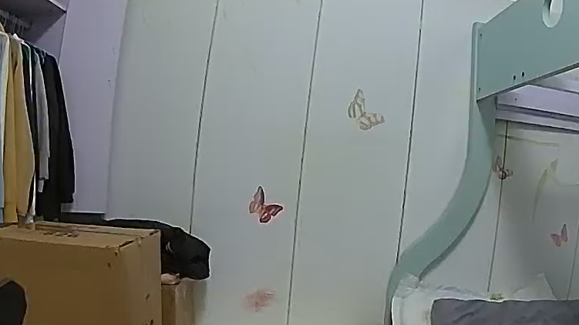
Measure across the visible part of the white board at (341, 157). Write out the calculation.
Real span ≈ 38.2 cm
Opposite edges: (304, 153), (406, 164)
Span in pixels = sqrt((406 - 304)^2 + (164 - 153)^2) = 103 px
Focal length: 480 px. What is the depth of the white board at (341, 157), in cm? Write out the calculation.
Distance = focal length * real span / span in pixels = 480 * 38.2 / 103 = 178.0 cm
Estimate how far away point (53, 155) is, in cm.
138.5
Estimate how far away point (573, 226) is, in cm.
187.4
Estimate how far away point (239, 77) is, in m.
1.683
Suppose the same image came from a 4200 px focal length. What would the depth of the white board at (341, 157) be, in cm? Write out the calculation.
Distance = focal length * real span / span in pixels = 4200 * 38.2 / 103 = 1557.7 cm
